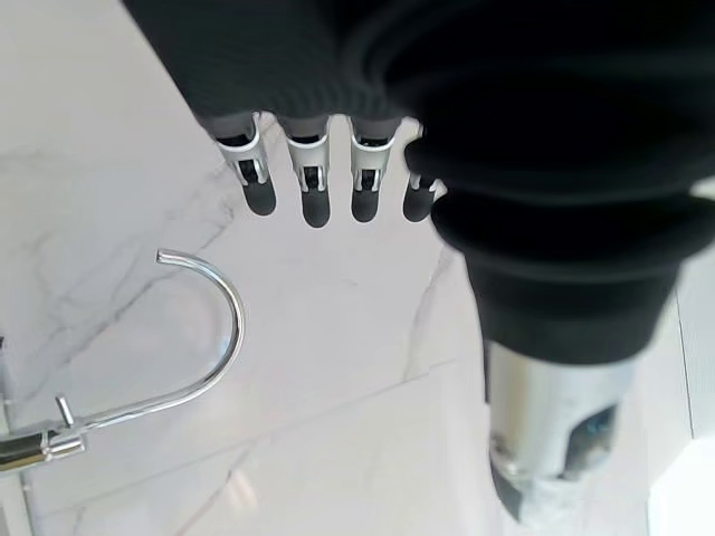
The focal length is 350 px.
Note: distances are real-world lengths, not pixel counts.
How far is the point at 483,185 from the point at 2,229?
0.69 meters

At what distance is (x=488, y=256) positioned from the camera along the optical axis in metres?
0.06

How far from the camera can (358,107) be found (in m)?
0.08

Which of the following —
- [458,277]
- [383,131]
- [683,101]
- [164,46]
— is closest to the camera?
[683,101]

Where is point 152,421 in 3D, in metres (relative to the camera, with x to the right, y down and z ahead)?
(-0.346, 0.219, 0.570)

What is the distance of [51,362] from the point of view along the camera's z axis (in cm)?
50.9

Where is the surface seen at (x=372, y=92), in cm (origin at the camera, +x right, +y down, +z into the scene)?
(0.2, -4.2, 7.5)

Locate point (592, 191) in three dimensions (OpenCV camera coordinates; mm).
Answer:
(34, -14, 53)

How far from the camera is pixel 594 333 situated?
6.4cm

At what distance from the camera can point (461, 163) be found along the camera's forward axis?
62 mm

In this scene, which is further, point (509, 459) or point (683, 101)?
point (509, 459)

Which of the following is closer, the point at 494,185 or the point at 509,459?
the point at 494,185

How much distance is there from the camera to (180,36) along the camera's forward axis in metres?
0.07

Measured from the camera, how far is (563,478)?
0.274ft

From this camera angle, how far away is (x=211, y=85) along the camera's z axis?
80 mm

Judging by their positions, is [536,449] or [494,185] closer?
[494,185]

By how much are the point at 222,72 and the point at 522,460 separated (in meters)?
0.11

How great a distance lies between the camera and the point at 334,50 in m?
0.07

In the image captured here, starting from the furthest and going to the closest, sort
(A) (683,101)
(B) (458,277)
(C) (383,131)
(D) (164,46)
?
(B) (458,277), (C) (383,131), (D) (164,46), (A) (683,101)

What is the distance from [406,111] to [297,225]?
647mm

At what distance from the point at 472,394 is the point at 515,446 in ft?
3.05

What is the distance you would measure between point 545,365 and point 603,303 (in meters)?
0.02
